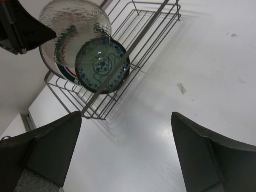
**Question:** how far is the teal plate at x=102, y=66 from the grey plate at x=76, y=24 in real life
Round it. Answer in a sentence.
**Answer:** A straight line from the grey plate at x=76, y=24 to the teal plate at x=102, y=66 would be 12 centimeters long.

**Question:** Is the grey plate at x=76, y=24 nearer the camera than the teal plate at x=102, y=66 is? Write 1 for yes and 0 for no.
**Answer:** 1

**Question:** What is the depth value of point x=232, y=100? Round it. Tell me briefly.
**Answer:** Point x=232, y=100 appears at a camera distance of 30 centimeters.

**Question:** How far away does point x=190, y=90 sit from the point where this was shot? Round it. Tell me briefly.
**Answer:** From the lens, point x=190, y=90 is about 35 centimeters away.

